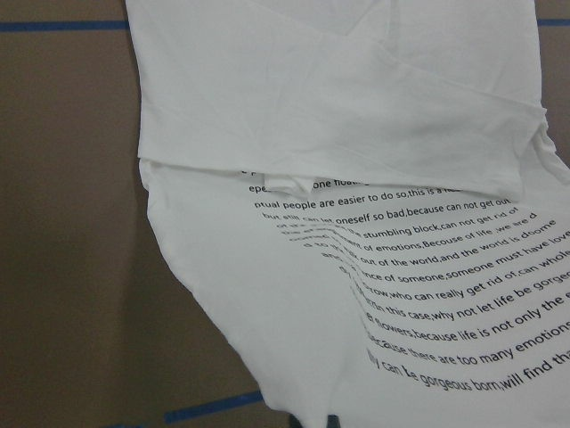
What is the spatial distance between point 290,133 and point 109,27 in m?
0.222

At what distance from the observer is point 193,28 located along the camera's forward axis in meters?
0.454

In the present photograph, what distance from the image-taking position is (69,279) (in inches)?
15.58

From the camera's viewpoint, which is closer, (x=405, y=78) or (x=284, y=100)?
(x=284, y=100)

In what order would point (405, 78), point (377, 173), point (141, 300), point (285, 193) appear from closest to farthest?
point (141, 300), point (285, 193), point (377, 173), point (405, 78)

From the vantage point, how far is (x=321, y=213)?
1.451 ft

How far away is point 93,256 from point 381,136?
338 mm

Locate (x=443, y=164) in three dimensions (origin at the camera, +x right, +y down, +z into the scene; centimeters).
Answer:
(19.1, -6.3, 49.9)

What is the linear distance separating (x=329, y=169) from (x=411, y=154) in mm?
107

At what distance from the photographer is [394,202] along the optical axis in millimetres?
464

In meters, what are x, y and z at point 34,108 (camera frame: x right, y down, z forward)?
(-0.250, -0.108, 0.411)

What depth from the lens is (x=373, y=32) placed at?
0.507 metres

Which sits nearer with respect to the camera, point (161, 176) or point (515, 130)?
point (161, 176)

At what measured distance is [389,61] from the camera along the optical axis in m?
0.505

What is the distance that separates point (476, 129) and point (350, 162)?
0.184 m

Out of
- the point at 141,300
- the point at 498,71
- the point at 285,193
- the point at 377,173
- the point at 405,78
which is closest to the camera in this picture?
the point at 141,300

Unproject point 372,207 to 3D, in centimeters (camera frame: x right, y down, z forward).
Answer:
(9.6, -1.0, 45.6)

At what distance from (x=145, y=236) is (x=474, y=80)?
44.4cm

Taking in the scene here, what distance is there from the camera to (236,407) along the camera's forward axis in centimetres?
41.0

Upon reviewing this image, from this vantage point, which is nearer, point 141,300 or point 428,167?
point 141,300

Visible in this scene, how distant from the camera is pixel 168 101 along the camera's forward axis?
438mm

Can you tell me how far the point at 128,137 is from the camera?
0.426m

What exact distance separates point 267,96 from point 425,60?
212 millimetres
